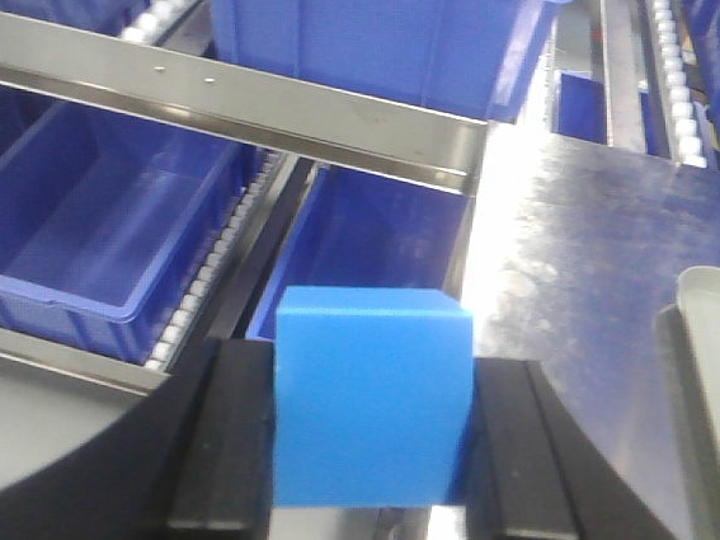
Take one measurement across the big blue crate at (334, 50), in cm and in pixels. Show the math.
Physical size ≈ 32.2 cm
Endpoints: (217, 50), (540, 50)
Apparent size = 540 - 217 = 323 px
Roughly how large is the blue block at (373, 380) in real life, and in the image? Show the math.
Physical size ≈ 4.0 cm
Endpoints: (372, 506), (374, 289)
Apparent size = sqrt((374 - 372)^2 + (506 - 289)^2) = 217 px
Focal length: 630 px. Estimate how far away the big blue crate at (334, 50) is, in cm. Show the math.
Depth = focal length * physical size / apparent size = 630 * 32.2 / 323 = 62.8 cm
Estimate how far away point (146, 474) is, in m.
0.074
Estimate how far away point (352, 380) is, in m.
0.104
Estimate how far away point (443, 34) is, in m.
0.590
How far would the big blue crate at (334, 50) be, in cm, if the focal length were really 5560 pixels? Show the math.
Depth = focal length * physical size / apparent size = 5560 * 32.2 / 323 = 554.3 cm
